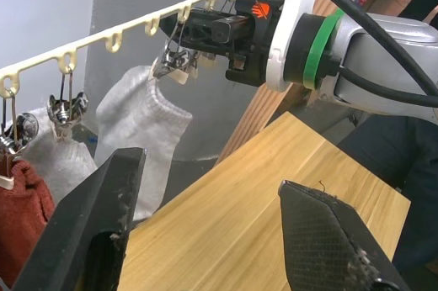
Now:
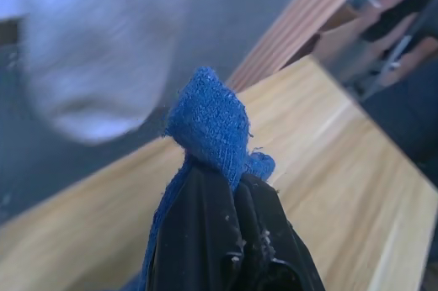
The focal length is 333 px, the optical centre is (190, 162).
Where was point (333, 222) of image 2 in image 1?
hidden
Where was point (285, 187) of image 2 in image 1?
hidden
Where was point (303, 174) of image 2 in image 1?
hidden
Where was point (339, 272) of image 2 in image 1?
hidden
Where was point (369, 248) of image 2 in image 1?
hidden
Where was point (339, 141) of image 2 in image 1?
[320, 173]
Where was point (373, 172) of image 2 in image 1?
[348, 191]
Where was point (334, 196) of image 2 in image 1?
hidden
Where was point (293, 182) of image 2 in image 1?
hidden
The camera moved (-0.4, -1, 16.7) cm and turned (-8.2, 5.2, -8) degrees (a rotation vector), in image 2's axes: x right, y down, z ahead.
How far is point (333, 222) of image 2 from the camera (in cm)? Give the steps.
Same point in image 1: hidden, so can't triangulate
Depth ~ 27.6 cm
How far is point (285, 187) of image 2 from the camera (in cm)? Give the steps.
Same point in image 1: hidden, so can't triangulate
Depth ~ 28.6 cm
